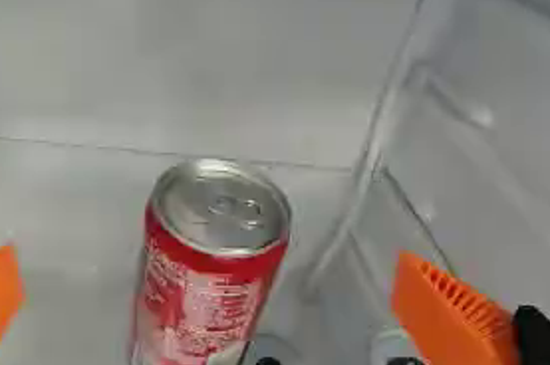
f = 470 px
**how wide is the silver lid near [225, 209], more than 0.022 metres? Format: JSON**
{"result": true}

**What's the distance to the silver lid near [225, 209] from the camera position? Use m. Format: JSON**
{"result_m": 0.185}

